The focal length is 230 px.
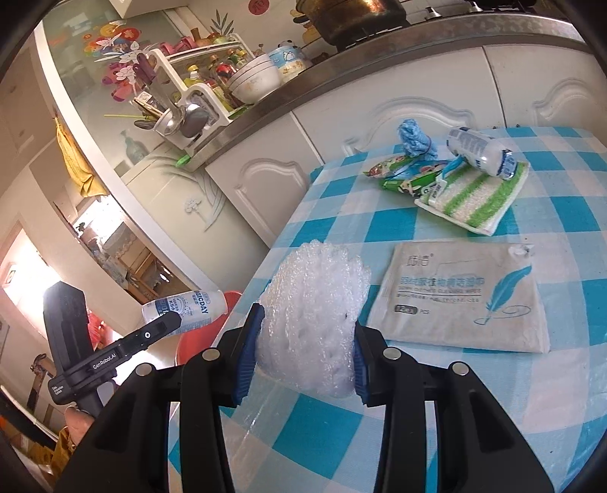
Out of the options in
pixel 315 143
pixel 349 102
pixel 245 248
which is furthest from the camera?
pixel 245 248

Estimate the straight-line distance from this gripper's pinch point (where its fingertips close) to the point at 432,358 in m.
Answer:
0.10

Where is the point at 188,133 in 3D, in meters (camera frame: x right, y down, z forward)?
(-0.328, -0.332, 0.538)

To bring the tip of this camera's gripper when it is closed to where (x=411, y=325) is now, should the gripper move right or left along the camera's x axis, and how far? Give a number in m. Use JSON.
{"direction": "right", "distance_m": 0.076}

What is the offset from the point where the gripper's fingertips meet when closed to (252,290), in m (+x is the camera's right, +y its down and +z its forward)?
(-0.071, 0.015, 0.171)

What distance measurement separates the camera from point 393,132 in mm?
386

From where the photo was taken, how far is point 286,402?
0.534 ft

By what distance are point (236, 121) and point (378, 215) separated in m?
0.42

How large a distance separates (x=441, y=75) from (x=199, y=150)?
0.68 metres

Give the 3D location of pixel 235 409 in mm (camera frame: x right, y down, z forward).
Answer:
(-66, 150, 177)

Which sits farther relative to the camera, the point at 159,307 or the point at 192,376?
the point at 159,307

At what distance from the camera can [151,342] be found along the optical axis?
0.17m

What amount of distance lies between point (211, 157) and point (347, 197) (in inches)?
20.08

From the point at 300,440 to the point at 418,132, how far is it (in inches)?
13.22

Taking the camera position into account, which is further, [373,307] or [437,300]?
[373,307]

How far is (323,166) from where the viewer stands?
499 millimetres

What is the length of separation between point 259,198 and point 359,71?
0.48 metres

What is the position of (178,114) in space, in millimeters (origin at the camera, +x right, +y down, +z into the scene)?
(-332, -357, 467)

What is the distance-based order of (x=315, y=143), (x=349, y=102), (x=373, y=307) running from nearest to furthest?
1. (x=373, y=307)
2. (x=349, y=102)
3. (x=315, y=143)

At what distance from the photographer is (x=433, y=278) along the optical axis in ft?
0.54

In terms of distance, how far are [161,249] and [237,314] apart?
51.8 centimetres

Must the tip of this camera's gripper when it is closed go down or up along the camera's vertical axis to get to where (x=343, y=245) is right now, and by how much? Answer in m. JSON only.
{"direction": "up", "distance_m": 0.043}

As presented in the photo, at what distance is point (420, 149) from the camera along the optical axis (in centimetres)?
25.8

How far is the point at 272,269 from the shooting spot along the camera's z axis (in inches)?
12.16

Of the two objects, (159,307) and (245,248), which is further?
(245,248)

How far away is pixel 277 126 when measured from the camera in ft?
1.58

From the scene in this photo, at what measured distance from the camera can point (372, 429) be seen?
118mm
